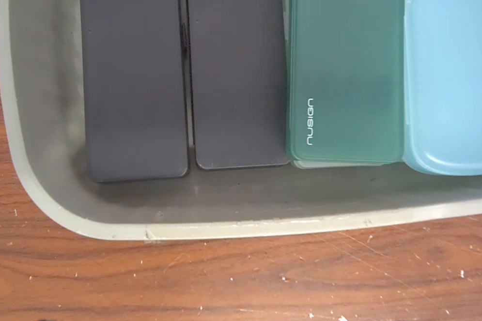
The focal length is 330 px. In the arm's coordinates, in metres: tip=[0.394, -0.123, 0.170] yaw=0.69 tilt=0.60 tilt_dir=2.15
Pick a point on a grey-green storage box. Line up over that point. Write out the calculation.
Grey-green storage box: pixel (37, 181)
Where the gripper would land: (205, 232)
Error right in the image ~ -0.097 m
Error up in the image ~ 0.037 m
Image right, in the arm's axes = (cos(yaw), sin(yaw)) = (cos(0.69), sin(0.69)) = (0.771, 0.637)
Image up, in the arm's axes = (-sin(yaw), cos(yaw)) = (-0.637, 0.771)
Move = error right * image right + error up * image up = -0.097 * (0.771, 0.637) + 0.037 * (-0.637, 0.771) = (-0.098, -0.033) m
Target = tip + move = (0.394, -0.123) + (-0.098, -0.033) = (0.296, -0.156) m
Distance to move = sqrt((-0.098)**2 + (-0.033)**2) = 0.103 m
Already lined up (within 0.02 m)? 0.103 >= 0.02, so no
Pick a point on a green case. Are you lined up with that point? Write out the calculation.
Green case: pixel (345, 4)
Where the gripper would land: (205, 232)
Error right in the image ~ 0.090 m
Error up in the image ~ 0.145 m
Image right, in the arm's axes = (cos(yaw), sin(yaw)) = (cos(0.69), sin(0.69)) = (0.771, 0.637)
Image up, in the arm's axes = (-sin(yaw), cos(yaw)) = (-0.637, 0.771)
Move = error right * image right + error up * image up = 0.090 * (0.771, 0.637) + 0.145 * (-0.637, 0.771) = (-0.023, 0.169) m
Target = tip + move = (0.394, -0.123) + (-0.023, 0.169) = (0.371, 0.046) m
Distance to move = sqrt((-0.023)**2 + 0.169**2) = 0.171 m
Lined up (within 0.02 m)? 0.171 >= 0.02, so no
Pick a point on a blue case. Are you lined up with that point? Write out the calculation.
Blue case: pixel (460, 4)
Where the gripper would land: (205, 232)
Error right in the image ~ 0.170 m
Error up in the image ~ 0.148 m
Image right, in the arm's axes = (cos(yaw), sin(yaw)) = (cos(0.69), sin(0.69)) = (0.771, 0.637)
Image up, in the arm's axes = (-sin(yaw), cos(yaw)) = (-0.637, 0.771)
Move = error right * image right + error up * image up = 0.170 * (0.771, 0.637) + 0.148 * (-0.637, 0.771) = (0.037, 0.222) m
Target = tip + move = (0.394, -0.123) + (0.037, 0.222) = (0.431, 0.099) m
Distance to move = sqrt(0.037**2 + 0.222**2) = 0.225 m
Lined up (within 0.02 m)? 0.225 >= 0.02, so no
